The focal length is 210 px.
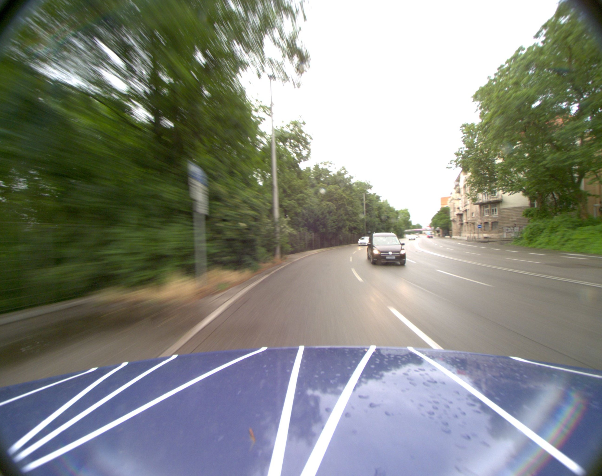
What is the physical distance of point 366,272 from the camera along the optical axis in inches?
389

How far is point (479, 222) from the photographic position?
46814 millimetres

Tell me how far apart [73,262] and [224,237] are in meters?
4.21

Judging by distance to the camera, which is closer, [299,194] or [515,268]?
[515,268]

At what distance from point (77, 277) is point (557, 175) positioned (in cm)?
3726

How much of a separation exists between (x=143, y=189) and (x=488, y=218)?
56558 millimetres

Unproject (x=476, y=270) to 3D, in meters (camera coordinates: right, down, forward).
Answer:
(8.36, 1.43, 10.14)

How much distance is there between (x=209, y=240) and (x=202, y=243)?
55 centimetres

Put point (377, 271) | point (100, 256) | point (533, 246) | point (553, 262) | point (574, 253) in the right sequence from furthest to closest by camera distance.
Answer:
point (533, 246), point (574, 253), point (553, 262), point (377, 271), point (100, 256)

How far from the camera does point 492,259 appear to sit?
13.9 m

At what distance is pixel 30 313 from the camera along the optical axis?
202 inches

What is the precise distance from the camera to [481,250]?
2122 centimetres

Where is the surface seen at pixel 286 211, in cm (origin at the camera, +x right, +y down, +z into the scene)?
(-224, -406, 2973)

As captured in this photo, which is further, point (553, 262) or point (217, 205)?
point (553, 262)

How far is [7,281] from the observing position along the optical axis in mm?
4876

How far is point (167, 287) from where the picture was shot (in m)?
5.72

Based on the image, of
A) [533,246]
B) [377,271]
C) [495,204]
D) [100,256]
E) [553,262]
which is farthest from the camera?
[495,204]

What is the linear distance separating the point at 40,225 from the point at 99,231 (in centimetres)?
180

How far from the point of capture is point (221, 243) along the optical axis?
731 cm

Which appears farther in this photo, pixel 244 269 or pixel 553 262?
pixel 553 262

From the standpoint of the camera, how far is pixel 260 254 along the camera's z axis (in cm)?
1044

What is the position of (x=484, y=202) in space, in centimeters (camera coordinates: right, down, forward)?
(3694, -773, 4288)

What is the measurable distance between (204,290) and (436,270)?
10225mm
